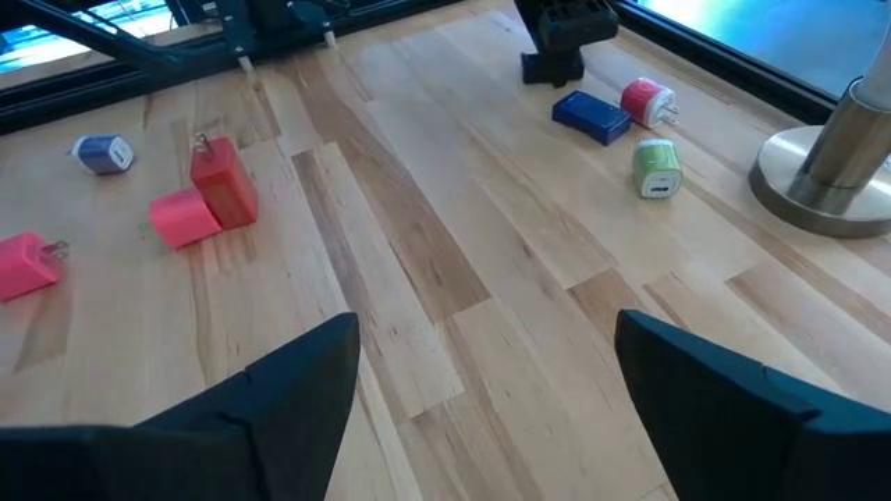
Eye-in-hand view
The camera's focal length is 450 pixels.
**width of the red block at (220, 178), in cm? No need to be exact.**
roughly 4 centimeters

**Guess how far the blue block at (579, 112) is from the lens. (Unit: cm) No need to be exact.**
About 40 centimeters.

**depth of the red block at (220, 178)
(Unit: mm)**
It's roughly 330 millimeters from the lens.

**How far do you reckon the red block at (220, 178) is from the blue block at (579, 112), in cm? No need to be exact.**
My estimate is 30 centimeters.

